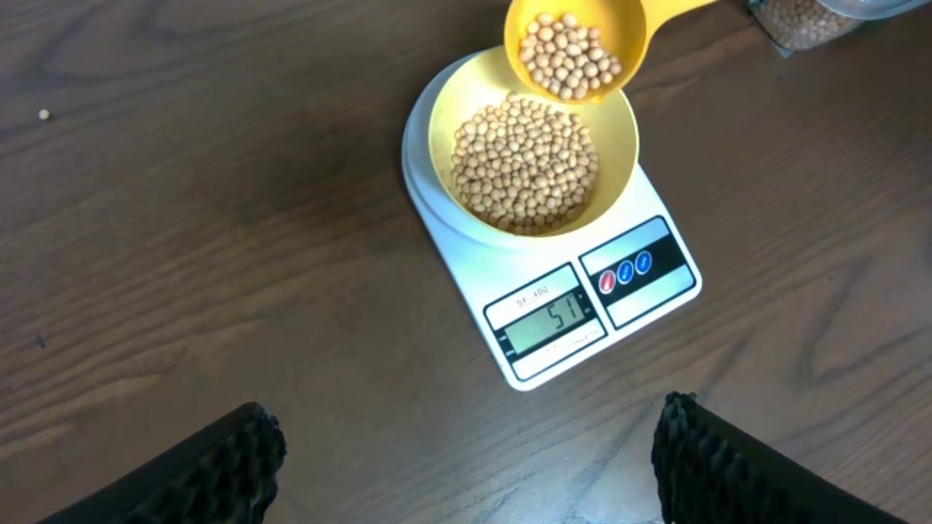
Compared with the fingertips, the white scale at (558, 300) sits off to the side by 59 mm to the right.
Seen from the wrist camera, the pale yellow bowl at (484, 80) is offset from the fingertips by 9 mm to the right.
Along the gripper's pointing direction, the white scale lies ahead of the fingertips by 199 mm.
The alignment correction needed for the yellow scoop at (629, 21) in the gripper's own frame is 70 mm to the right and 77 mm up.
For the arm to point straight at the pale yellow bowl at (484, 80), its up/down shift in the gripper's own frame is 45 mm up.
From the viewpoint of this photo, the pale yellow bowl at (484, 80) is 290 mm away.
To be level with the yellow scoop at (629, 21), the gripper must still advance 160 mm.
